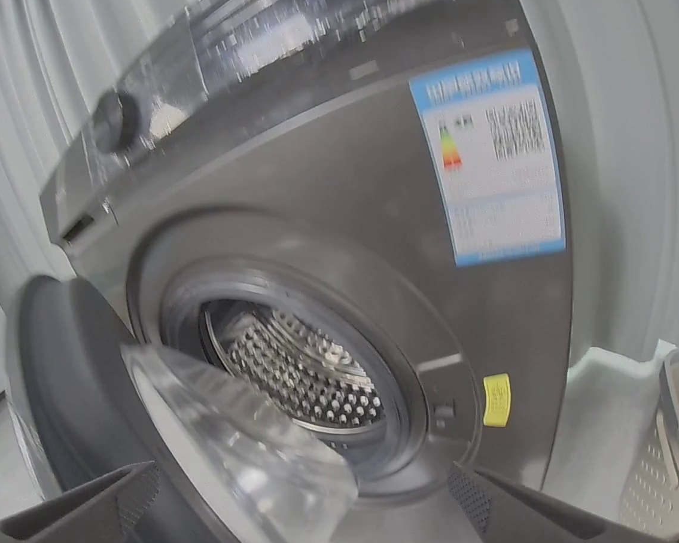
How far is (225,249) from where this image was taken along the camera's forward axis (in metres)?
0.263

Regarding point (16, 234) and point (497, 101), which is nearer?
point (497, 101)

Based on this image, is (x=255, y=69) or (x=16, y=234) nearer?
(x=255, y=69)

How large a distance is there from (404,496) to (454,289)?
0.294 metres

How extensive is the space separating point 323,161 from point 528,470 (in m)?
0.322

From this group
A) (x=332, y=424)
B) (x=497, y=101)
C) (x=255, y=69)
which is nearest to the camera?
(x=497, y=101)

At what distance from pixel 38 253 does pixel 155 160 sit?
2.030 metres

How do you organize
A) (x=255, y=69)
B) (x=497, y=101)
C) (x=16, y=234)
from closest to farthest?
(x=497, y=101), (x=255, y=69), (x=16, y=234)

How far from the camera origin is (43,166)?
41.51 inches

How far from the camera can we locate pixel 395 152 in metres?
0.177

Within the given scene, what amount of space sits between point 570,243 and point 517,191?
0.045 metres

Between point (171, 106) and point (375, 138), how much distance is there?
154 millimetres

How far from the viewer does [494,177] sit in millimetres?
165

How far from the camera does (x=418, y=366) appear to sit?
0.243 metres

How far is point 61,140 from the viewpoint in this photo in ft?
3.094

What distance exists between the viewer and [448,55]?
14.5cm

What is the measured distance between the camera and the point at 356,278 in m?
0.227

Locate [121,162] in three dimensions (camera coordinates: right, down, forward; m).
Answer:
(-0.194, -0.106, 0.238)

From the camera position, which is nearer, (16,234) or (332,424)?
(332,424)

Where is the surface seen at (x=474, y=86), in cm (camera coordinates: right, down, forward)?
(7.2, -9.7, 14.8)

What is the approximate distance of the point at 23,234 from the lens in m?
1.389

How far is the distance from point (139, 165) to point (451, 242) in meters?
0.259

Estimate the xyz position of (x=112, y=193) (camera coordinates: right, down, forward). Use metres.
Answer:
(-0.228, -0.087, 0.266)
